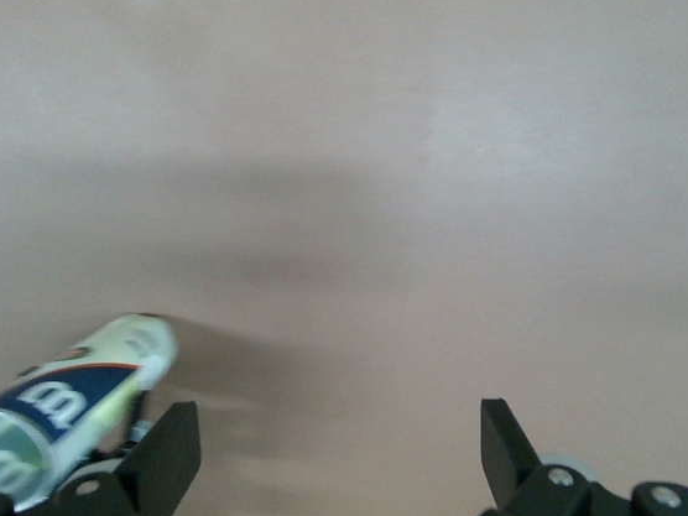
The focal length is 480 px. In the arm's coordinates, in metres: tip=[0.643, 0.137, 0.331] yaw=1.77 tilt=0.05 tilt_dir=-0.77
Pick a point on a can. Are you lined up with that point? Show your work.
Can: pixel (66, 411)
Where the gripper would land: (371, 245)
Offset right in the picture ≈ -0.211 m
Offset up in the picture ≈ -0.087 m
Picture right, in the arm's axes = (cos(yaw), sin(yaw)) = (cos(1.77), sin(1.77)) = (-0.198, 0.980)
Picture up, in the arm's axes = (-sin(yaw), cos(yaw)) = (-0.980, -0.198)
Move = offset right · picture right + offset up · picture up = -0.211 · (-0.198, 0.980) + (-0.087) · (-0.980, -0.198) = (0.127, -0.190) m
Target = tip + move = (0.643, 0.137) + (0.127, -0.190) = (0.770, -0.053) m
Distance to move = √(0.127² + (-0.190)²) = 0.229 m
Lined up (within 0.02 m)? 0.229 ≥ 0.02, so no
